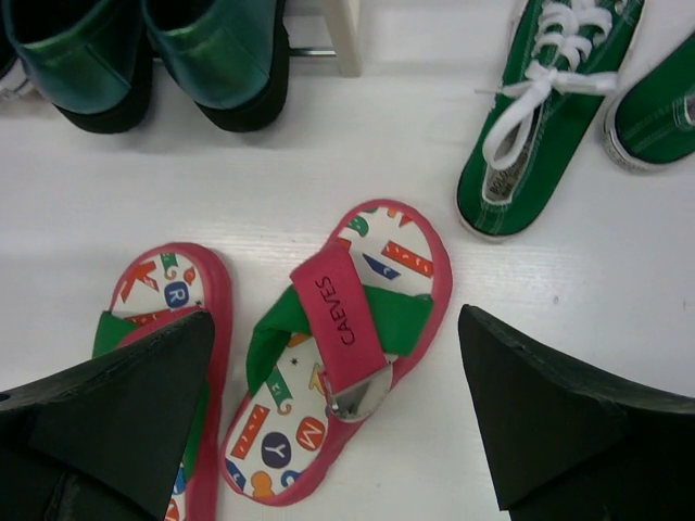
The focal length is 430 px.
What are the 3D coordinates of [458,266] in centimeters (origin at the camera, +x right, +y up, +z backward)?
(8.8, -0.2, -34.6)

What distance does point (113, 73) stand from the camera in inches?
12.31

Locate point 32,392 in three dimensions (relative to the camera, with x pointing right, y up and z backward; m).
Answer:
(-0.060, -0.024, -0.081)

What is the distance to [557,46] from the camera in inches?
10.64

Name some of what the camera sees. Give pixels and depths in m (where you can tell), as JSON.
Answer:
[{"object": "slip-ons", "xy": [142, 55], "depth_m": 0.354}, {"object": "green sneaker", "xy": [532, 121]}]

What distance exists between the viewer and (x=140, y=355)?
3.97 inches

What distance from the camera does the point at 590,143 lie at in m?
0.34

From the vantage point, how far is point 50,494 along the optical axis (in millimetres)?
70

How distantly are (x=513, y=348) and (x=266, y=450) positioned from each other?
266 millimetres

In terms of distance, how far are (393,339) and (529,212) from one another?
132 millimetres

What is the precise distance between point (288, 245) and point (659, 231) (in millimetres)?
294

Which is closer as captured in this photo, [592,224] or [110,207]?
[592,224]

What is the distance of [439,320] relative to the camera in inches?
12.83

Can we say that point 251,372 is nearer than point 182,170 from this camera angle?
Yes

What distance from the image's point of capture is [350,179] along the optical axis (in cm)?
36.8

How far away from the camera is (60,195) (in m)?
0.41

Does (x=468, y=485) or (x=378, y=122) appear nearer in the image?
(x=468, y=485)

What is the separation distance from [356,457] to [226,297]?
0.551ft
